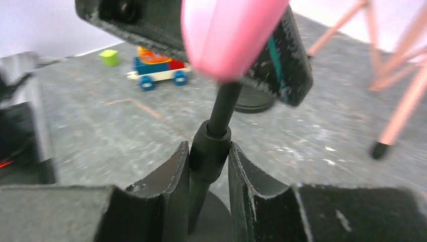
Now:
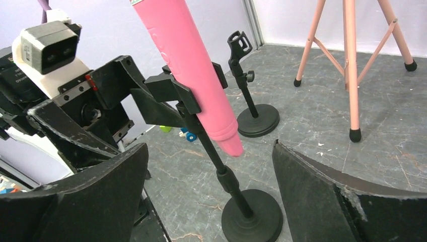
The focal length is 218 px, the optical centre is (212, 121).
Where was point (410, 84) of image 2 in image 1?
out of view
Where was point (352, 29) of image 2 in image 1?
out of view
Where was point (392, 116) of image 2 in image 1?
[419, 138]
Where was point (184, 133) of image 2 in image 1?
[137, 76]
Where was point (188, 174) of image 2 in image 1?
[130, 139]
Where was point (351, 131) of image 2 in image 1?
[378, 145]
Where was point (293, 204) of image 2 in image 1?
on the gripper
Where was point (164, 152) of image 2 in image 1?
[98, 93]
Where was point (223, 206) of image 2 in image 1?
hidden
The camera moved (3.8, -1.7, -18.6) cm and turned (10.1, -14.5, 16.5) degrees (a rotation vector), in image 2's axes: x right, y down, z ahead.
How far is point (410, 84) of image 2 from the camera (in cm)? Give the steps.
In image 1: out of view, so can't triangulate
Depth: about 47.1 cm
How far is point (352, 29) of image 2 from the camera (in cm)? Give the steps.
In image 1: out of view, so can't triangulate
Depth: about 35.9 cm
